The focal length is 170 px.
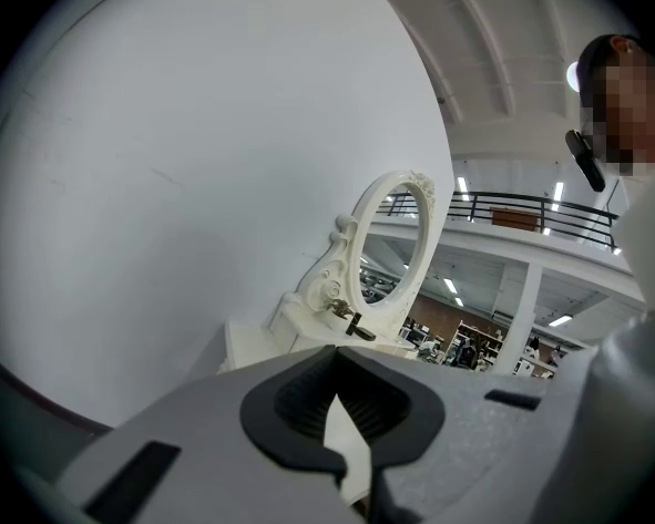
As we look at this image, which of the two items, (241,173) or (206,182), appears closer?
(206,182)

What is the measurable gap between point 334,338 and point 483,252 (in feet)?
10.266

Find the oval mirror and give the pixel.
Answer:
(395,252)

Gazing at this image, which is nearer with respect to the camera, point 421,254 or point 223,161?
point 223,161

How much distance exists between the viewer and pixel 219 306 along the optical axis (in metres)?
0.386

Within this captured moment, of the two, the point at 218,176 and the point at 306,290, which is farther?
the point at 306,290

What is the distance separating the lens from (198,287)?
34.9 cm

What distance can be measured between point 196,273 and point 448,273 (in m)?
5.491

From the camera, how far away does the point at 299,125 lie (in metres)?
0.382

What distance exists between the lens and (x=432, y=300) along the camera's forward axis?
6222 mm

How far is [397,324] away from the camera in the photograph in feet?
2.761

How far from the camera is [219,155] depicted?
0.307 meters

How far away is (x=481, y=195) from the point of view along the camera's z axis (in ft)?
8.485

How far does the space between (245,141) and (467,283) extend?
5687 mm

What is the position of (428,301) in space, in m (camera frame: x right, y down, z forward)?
(4.308, 1.707, 6.329)

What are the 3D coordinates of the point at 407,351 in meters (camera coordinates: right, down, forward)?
(0.363, 0.412, 0.659)

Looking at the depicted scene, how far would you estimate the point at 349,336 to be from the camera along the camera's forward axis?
0.482 metres

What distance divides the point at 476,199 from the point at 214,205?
13.834 ft
